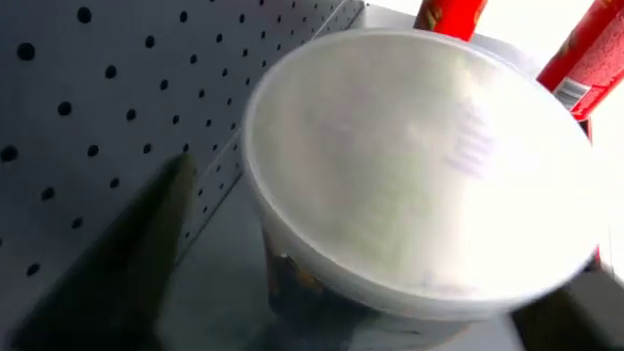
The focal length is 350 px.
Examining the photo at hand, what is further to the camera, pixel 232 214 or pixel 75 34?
pixel 232 214

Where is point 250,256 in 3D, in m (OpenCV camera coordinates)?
(-0.048, 0.063, 0.268)

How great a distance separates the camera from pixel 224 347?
22.8 cm

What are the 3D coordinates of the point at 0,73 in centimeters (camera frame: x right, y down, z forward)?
(-10.4, -3.4, 11.4)

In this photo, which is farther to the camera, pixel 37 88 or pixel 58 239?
pixel 58 239

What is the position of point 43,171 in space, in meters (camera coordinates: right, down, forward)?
(-0.111, -0.002, 0.139)

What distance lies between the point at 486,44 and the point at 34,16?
1.596 feet

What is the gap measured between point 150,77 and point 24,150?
0.070 m

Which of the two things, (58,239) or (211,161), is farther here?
(211,161)

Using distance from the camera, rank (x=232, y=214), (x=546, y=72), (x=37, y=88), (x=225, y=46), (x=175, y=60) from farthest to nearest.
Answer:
(x=546, y=72) > (x=232, y=214) > (x=225, y=46) > (x=175, y=60) > (x=37, y=88)

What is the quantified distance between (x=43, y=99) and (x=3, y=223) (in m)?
0.051

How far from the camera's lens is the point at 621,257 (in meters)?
0.294

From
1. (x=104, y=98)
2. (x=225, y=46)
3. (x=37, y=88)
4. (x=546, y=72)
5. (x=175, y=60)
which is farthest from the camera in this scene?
(x=546, y=72)

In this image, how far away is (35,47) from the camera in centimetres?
12.2

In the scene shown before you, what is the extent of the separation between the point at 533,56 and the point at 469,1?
17.9 cm

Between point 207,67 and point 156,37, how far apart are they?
4.9 centimetres

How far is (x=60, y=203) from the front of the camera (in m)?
0.152

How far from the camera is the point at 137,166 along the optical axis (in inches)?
7.52

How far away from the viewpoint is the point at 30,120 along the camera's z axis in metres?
0.128

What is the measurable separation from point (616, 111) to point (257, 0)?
41.4 cm

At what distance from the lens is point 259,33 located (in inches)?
10.58

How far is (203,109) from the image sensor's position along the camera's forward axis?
23.3 centimetres

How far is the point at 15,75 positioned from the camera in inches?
4.66
